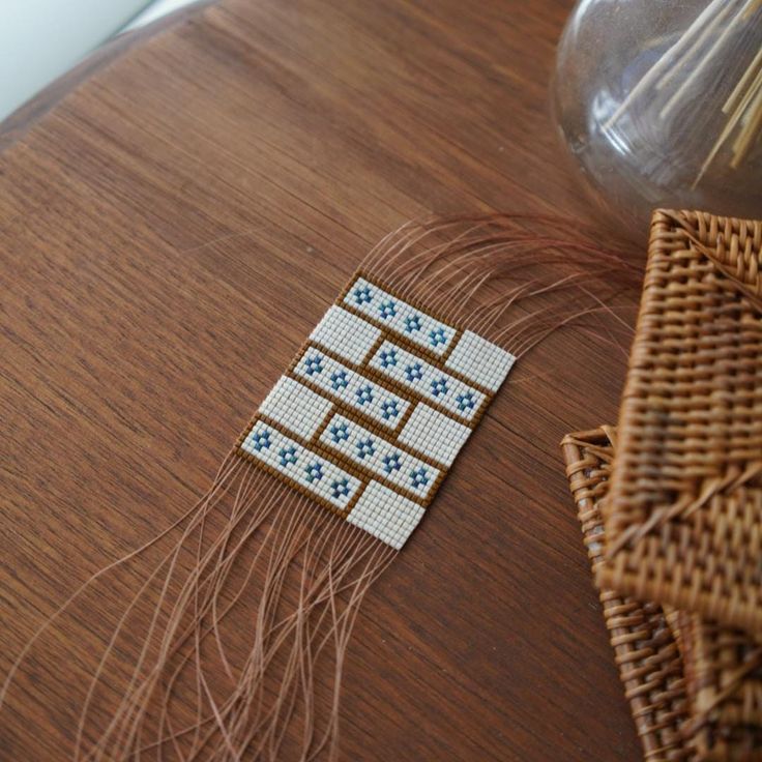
| estimated 3D distance, the rectangular beaded panel near x=375, y=409 to the woven rattan basket near x=694, y=426 (cm) | 11.6 |
| true width of the rectangular beaded panel near x=375, y=409 (cm) | 6.2 |
| viewer distance to the woven rattan basket near x=694, y=426 (cm) | 37.7 |
